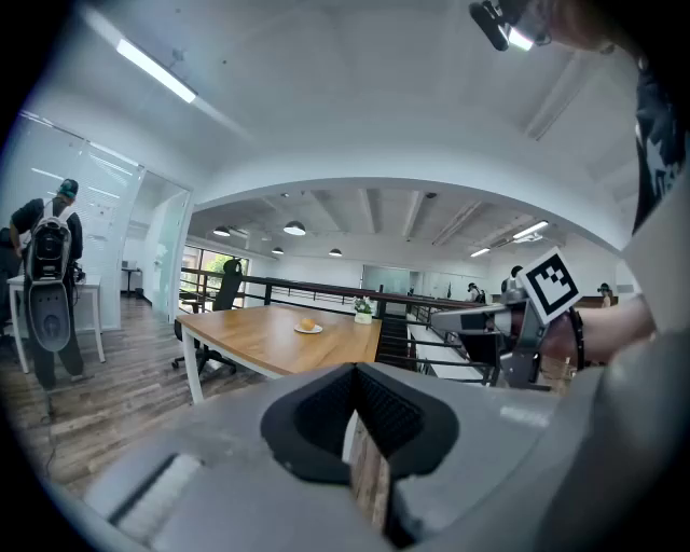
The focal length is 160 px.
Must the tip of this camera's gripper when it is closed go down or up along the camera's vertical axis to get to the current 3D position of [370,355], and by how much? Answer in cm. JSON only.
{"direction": "down", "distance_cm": 26.6}

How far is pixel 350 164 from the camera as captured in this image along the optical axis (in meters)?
1.559

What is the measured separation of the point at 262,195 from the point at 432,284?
6.269 m

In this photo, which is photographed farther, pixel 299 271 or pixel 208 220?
pixel 299 271

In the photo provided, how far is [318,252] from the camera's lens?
22.731 feet

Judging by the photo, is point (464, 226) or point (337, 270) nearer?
point (464, 226)

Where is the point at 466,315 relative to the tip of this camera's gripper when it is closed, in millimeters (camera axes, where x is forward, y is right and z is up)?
(63, 139, 7)

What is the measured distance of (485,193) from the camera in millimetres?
1257

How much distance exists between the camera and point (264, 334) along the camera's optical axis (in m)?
0.675

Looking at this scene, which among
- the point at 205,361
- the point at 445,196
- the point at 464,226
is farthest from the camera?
the point at 464,226

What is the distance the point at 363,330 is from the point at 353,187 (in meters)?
1.530

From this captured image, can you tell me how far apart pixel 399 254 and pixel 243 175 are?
5743mm

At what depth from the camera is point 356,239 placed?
6.708 meters

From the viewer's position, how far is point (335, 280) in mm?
6737

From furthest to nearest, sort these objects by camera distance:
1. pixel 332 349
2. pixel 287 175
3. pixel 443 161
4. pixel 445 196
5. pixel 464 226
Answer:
pixel 464 226 → pixel 445 196 → pixel 287 175 → pixel 443 161 → pixel 332 349

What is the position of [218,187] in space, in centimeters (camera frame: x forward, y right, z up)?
(210.4, -217.7, 154.4)

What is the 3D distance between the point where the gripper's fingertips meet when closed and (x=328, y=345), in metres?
0.628

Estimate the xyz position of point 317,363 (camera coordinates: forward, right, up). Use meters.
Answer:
(0.507, -0.101, -0.289)

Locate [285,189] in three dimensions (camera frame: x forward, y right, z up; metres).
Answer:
(1.851, -0.795, 1.140)

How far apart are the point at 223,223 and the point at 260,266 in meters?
2.642

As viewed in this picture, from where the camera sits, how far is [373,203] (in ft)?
14.921

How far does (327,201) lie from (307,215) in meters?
1.192

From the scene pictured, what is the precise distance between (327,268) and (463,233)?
17.761 ft

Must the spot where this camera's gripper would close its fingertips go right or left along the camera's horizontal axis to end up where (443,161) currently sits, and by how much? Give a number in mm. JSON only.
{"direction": "right", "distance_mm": 1001}

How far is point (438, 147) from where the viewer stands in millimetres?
1363

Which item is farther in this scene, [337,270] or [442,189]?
[337,270]

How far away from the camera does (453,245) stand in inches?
231.71
